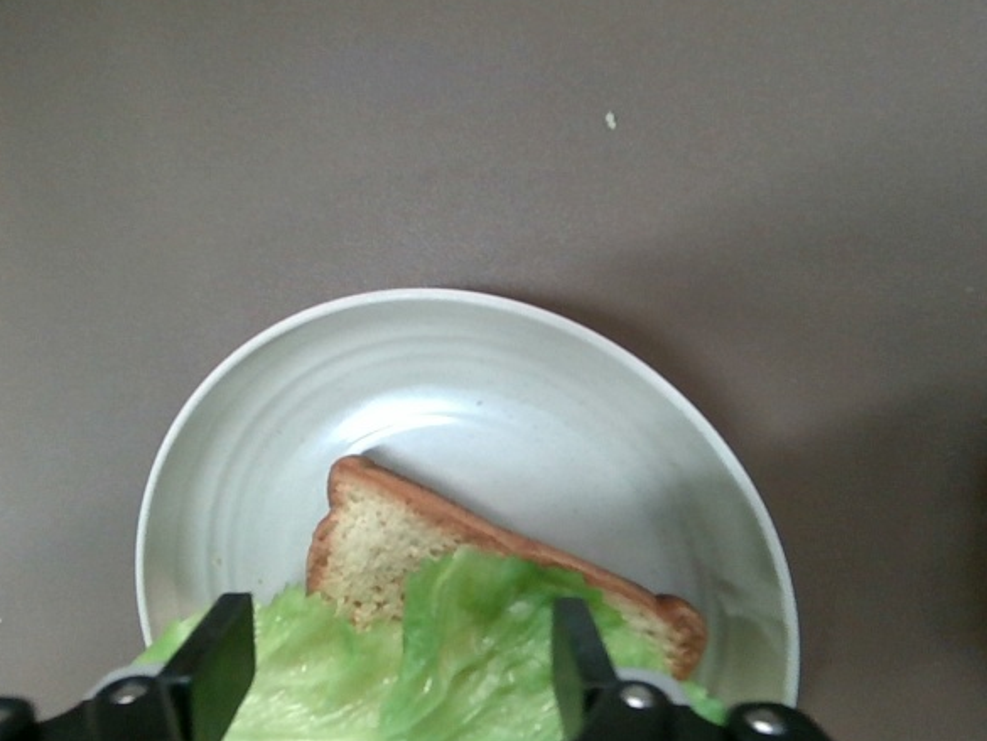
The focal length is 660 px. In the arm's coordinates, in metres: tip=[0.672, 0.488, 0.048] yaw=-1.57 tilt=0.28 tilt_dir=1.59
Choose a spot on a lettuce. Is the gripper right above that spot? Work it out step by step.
Lettuce: at (437, 699)
Going straight down, the gripper lands at: (414, 614)
Gap right in the picture ≈ 0.008 m
Gap up in the picture ≈ -0.019 m
Picture right, in the arm's axes = (cos(yaw), sin(yaw)) = (cos(-1.57), sin(-1.57)) = (0.001, -1.000)
Picture up, in the arm's axes = (-sin(yaw), cos(yaw)) = (1.000, 0.001)
Move = gap right × picture right + gap up × picture up = 0.008 × (0.001, -1.000) + (-0.019) × (1.000, 0.001) = (-0.019, -0.008) m
Goal = tip + move = (0.672, 0.488) + (-0.019, -0.008) = (0.653, 0.480) m
Length of the move = √((-0.019)² + (-0.008)²) = 0.021 m
Lined up (within 0.02 m)? 0.021 ≥ 0.02, so no
